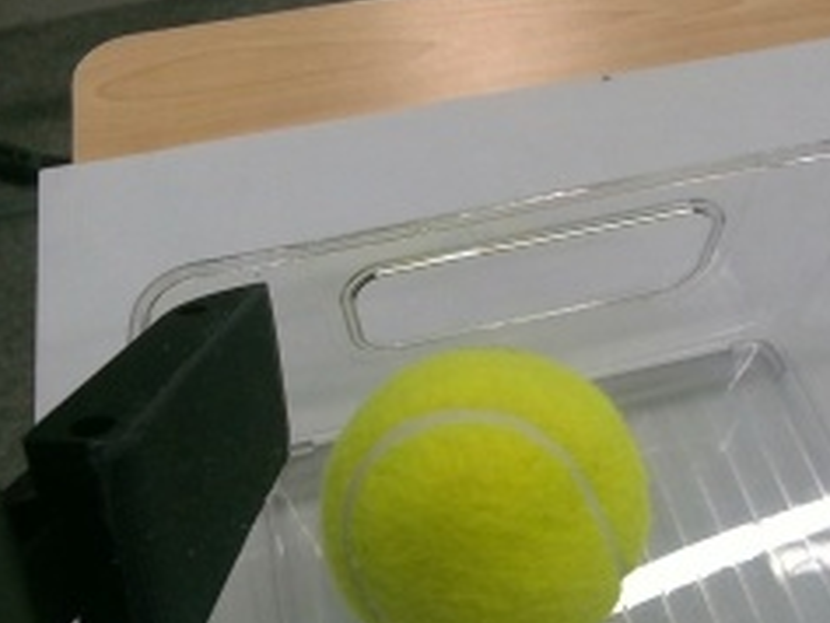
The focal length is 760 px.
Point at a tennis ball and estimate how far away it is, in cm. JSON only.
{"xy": [485, 481], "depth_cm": 12.7}
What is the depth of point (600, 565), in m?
0.139
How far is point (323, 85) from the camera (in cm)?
31.5
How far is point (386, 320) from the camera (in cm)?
22.5
